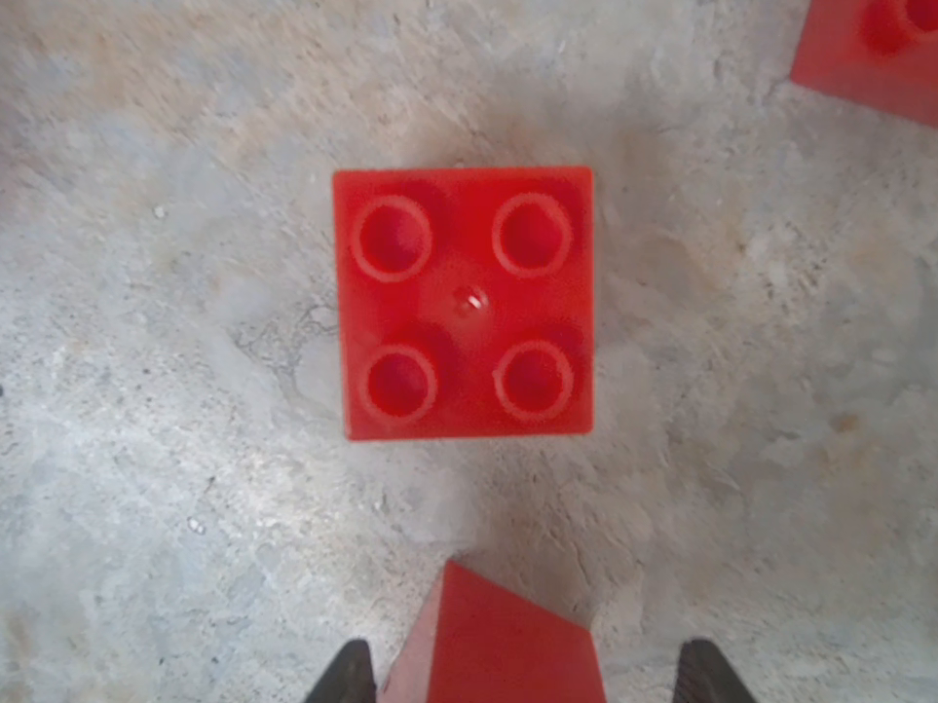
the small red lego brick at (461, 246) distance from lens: 79 mm.
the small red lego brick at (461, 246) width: 31 mm.
